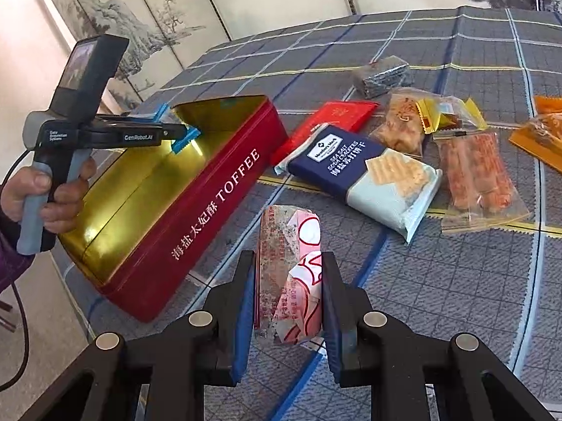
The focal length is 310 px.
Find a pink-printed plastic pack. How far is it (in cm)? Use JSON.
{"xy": [288, 314], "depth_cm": 9.7}
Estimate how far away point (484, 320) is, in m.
0.13
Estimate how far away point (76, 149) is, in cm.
21.5
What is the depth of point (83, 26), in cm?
145.6
